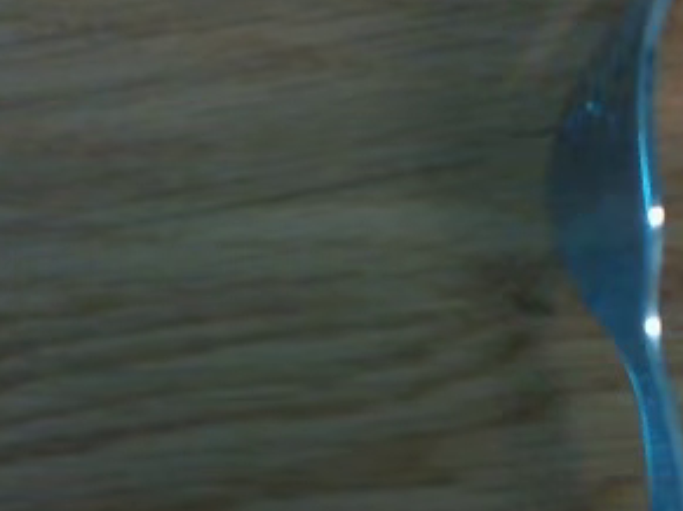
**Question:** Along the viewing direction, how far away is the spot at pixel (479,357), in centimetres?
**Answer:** 15.8 cm

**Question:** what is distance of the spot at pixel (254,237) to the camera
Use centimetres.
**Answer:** 16.3 cm

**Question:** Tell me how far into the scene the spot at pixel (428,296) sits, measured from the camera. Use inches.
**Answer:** 6.3 in

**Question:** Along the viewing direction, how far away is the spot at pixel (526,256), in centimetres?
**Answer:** 16.3 cm

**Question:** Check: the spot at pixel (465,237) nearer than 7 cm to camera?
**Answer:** No

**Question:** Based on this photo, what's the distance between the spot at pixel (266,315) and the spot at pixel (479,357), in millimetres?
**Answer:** 25 mm

